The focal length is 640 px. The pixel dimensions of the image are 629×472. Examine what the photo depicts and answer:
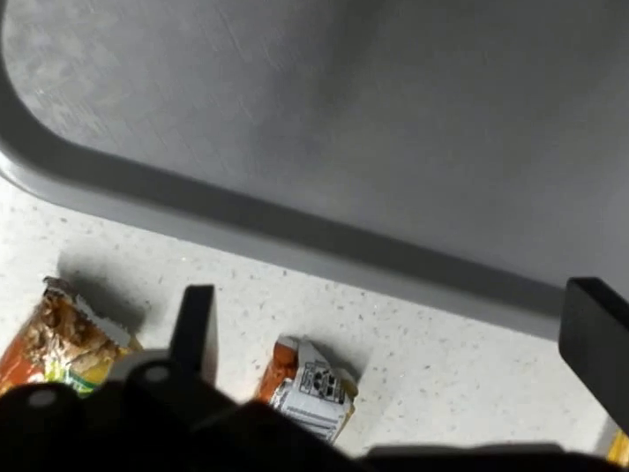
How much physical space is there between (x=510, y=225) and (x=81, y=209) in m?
0.179

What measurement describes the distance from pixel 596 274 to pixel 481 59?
0.386 ft

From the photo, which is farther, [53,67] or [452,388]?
[452,388]

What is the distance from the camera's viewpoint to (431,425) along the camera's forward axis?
0.334 meters

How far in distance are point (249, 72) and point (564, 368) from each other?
0.698ft

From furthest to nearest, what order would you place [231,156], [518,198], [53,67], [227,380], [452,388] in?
[452,388] → [227,380] → [518,198] → [231,156] → [53,67]

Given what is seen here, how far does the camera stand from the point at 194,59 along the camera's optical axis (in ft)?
0.777

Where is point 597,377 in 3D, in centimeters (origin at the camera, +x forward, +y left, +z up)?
(14.5, -6.1, -3.1)

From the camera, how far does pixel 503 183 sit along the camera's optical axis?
0.907 ft

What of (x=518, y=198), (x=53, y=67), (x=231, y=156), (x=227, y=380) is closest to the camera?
(x=53, y=67)

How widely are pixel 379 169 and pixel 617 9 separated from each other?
0.347 feet

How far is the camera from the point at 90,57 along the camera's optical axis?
0.758 ft

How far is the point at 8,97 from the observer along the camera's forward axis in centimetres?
23.0

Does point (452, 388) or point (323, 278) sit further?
point (452, 388)

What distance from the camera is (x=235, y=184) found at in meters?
0.260

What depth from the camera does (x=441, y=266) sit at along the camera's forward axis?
28.3 cm

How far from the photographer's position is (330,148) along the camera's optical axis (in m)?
0.259

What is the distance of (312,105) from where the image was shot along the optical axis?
25.0 centimetres

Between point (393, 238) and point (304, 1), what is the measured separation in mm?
105

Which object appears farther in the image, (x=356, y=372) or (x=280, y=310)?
(x=356, y=372)

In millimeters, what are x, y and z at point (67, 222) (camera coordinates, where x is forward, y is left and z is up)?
(260, 102, 5)

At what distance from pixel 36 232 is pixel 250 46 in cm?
11.6

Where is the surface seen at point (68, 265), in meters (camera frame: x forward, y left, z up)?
(0.268, 0.105, -0.013)
